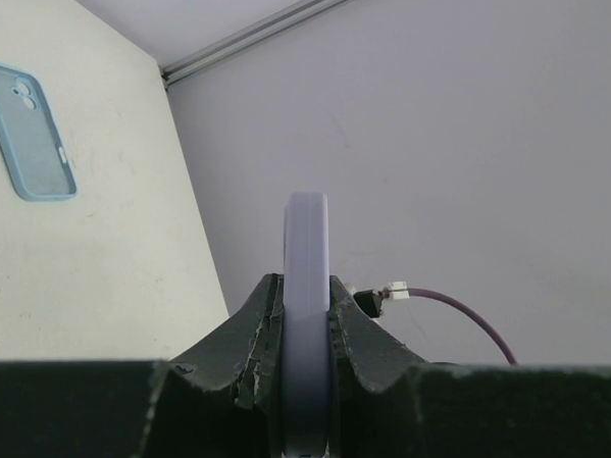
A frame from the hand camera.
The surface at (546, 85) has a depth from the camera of 76 centimeters.
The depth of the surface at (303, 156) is 86 centimeters.
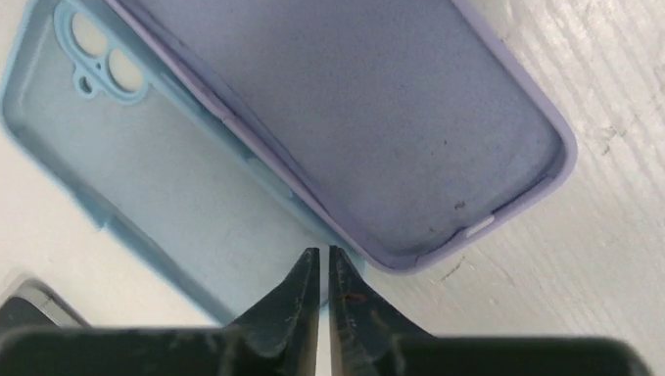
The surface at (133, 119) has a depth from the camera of 16 centimeters.
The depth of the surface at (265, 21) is 13 centimeters.
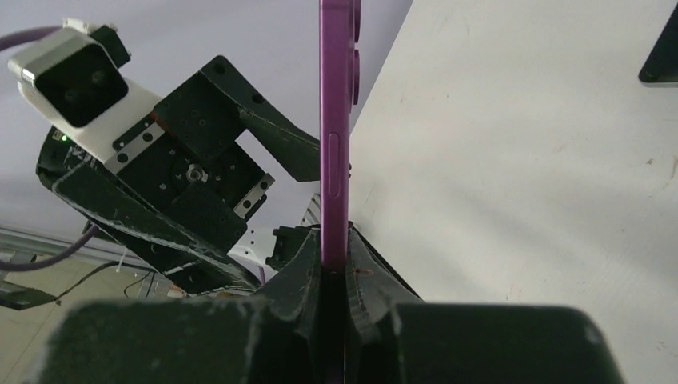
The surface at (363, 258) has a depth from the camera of 11 centimeters.
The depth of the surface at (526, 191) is 37 centimeters.
